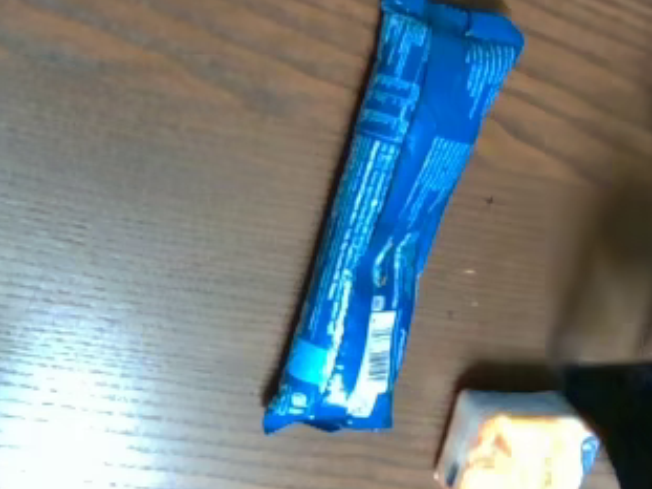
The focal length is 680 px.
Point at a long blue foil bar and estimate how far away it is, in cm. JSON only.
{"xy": [451, 47], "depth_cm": 26.9}
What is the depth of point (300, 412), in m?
0.296
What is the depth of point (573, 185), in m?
0.333
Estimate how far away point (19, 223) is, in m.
0.265
